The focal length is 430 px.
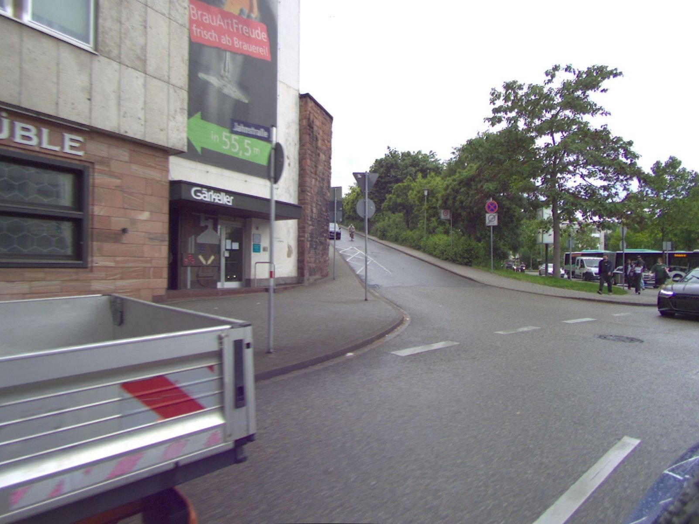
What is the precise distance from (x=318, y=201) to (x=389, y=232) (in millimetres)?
27851

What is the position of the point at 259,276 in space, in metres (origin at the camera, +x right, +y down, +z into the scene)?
(-3.23, 0.50, 15.32)

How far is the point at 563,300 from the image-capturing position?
15.2 m

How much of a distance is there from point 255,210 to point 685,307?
12.4m

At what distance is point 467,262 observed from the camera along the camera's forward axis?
26.1 metres

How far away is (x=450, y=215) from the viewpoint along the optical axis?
2814cm

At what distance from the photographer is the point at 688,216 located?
34.5m

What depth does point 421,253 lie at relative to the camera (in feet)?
106

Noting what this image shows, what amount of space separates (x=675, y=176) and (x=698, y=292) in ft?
95.7

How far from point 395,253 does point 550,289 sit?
14.4 m

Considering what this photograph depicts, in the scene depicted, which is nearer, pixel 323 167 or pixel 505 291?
pixel 505 291

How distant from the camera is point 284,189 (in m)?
16.6

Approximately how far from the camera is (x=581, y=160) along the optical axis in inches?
915

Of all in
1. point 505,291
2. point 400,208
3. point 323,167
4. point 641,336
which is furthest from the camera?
point 400,208

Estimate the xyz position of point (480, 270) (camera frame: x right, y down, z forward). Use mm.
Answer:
(6785, 423, 22843)

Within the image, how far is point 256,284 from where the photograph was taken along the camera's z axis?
15.2 m

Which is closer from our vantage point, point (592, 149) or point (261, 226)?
point (261, 226)

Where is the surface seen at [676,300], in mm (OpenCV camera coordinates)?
(8964, 1004, 12344)

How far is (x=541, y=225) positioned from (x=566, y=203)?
8.55m

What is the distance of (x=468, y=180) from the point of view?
27001mm

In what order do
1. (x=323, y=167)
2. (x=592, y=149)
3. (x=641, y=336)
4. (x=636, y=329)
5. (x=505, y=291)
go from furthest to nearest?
(x=592, y=149) → (x=323, y=167) → (x=505, y=291) → (x=636, y=329) → (x=641, y=336)

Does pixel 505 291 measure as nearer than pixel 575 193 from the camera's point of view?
Yes

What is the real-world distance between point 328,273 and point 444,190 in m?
12.3
